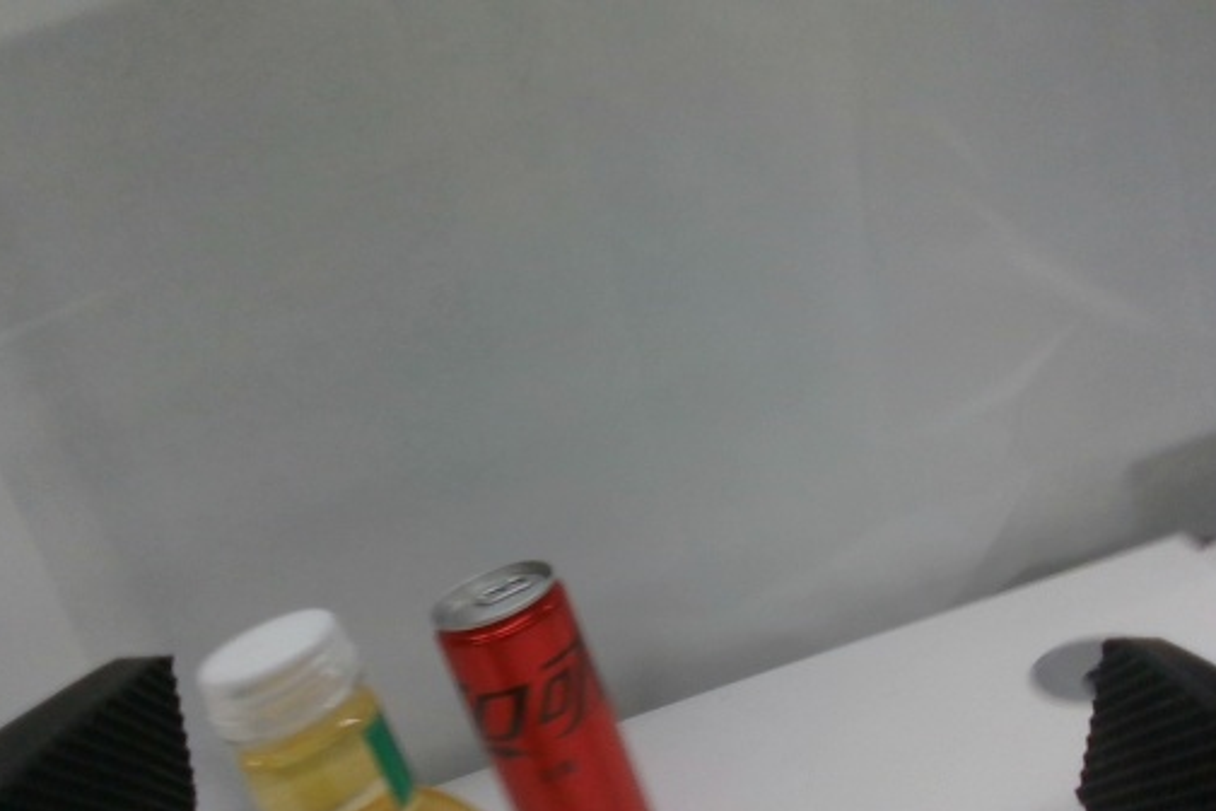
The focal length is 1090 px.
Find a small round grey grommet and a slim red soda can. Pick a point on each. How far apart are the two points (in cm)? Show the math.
Small round grey grommet: at (1065, 667), depth ≈ 53.4 cm
Slim red soda can: at (512, 640), depth ≈ 42.5 cm
Gap across the image ≈ 26.4 cm
Depth gap = 53.4 - 42.5 = 10.9 cm
Total distance = sqrt(gap across the image^2 + depth gap^2) = sqrt(26.4^2 + 10.9^2) = 28.6 cm
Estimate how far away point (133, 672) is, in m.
0.109
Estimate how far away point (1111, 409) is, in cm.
65.3
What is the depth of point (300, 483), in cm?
59.7
